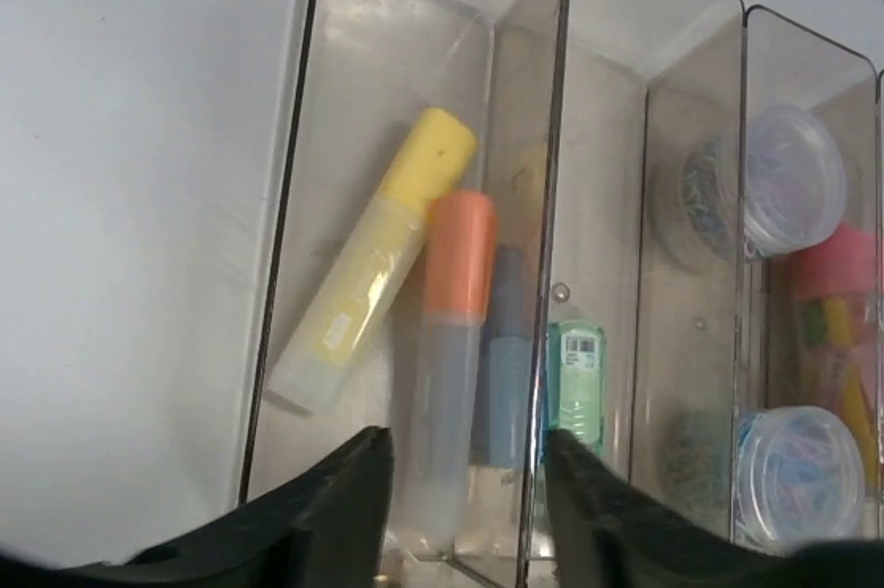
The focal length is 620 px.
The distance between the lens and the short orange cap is 22.4 cm.
